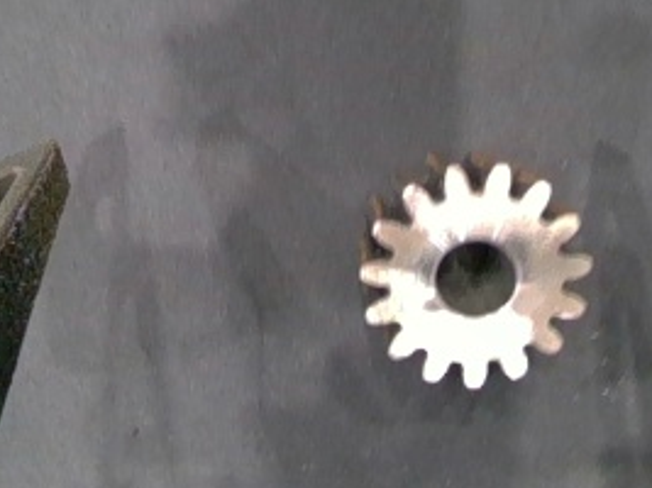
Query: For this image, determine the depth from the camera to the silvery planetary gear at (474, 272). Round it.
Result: Around 15 centimetres.
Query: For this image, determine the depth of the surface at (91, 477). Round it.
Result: Around 18 centimetres.
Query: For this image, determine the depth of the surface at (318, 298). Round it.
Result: Around 17 centimetres.
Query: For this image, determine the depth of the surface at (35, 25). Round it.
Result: Around 16 centimetres.
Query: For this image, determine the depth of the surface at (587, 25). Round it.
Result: Around 16 centimetres.
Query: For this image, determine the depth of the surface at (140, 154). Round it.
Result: Around 17 centimetres.
